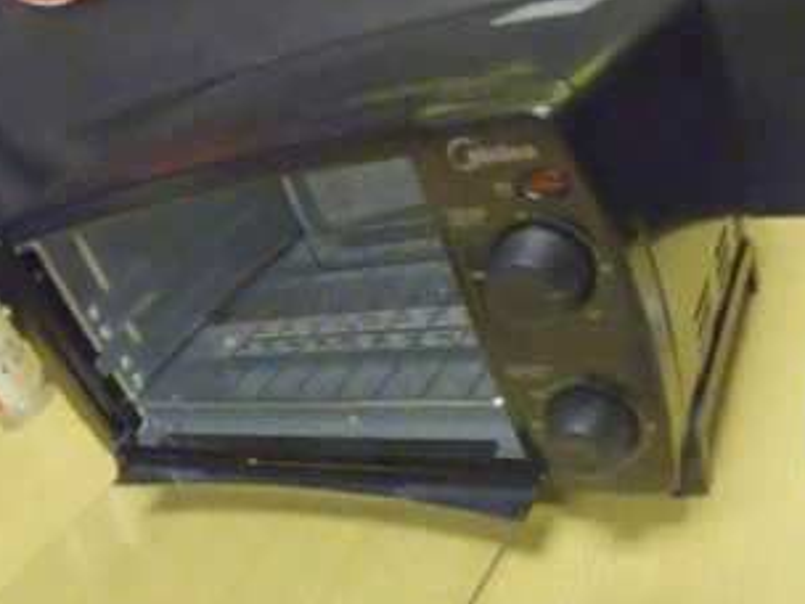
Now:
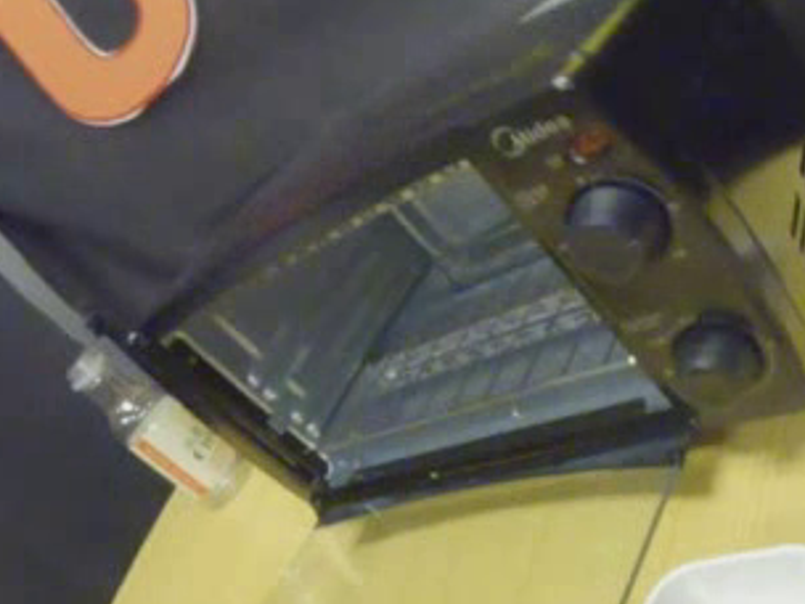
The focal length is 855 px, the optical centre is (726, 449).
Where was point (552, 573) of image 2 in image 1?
[357, 596]
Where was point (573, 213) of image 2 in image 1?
[502, 246]
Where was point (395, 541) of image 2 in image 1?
[192, 519]
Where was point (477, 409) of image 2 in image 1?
[308, 409]
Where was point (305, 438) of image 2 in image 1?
[128, 387]
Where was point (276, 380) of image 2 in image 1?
[116, 318]
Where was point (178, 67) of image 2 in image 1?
out of view
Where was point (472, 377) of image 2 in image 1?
[310, 374]
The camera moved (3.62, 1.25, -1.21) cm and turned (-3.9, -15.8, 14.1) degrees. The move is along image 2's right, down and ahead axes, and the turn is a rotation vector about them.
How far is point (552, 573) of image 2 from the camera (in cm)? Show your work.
Same point in image 1: (357, 596)
Lens distortion: too large to triangulate
Depth by eye ≈ 40.1 cm
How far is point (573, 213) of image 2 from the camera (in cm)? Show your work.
Same point in image 1: (502, 246)
Lens distortion: too large to triangulate
Depth by eye ≈ 28.5 cm
